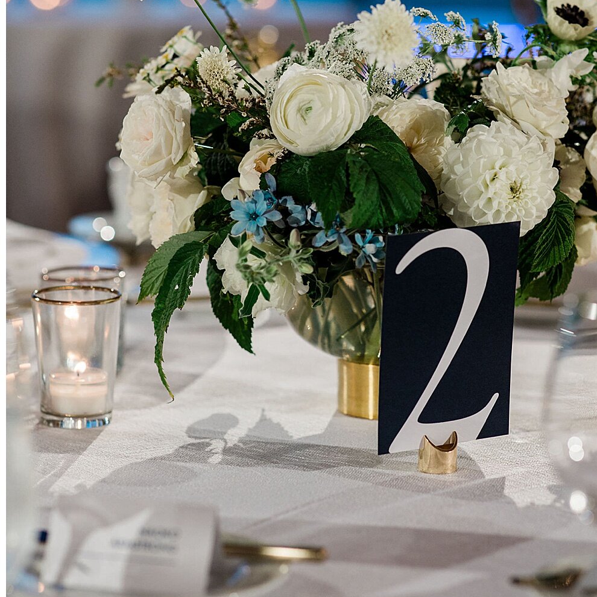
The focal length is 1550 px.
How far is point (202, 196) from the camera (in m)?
1.114
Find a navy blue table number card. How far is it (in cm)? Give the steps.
Location: (446, 334)
Edges: (431, 441), (464, 227)
Apparent size = sqrt((464 - 431)**2 + (441 - 227)**2) = 217 px
Real size ~ 14.9 cm
Depth = focal length * real size / apparent size = 1550 * 14.9 / 217 = 106.4 cm
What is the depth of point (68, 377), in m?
1.178
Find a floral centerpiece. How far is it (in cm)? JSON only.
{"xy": [380, 142], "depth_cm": 103.2}
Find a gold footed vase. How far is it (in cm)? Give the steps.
Location: (348, 337)
Edges: (339, 278), (361, 416)
Apparent size = sqrt((361 - 339)**2 + (416 - 278)**2) = 140 px
Real size ~ 10.4 cm
Depth = focal length * real size / apparent size = 1550 * 10.4 / 140 = 115.1 cm
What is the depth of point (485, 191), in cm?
104.6
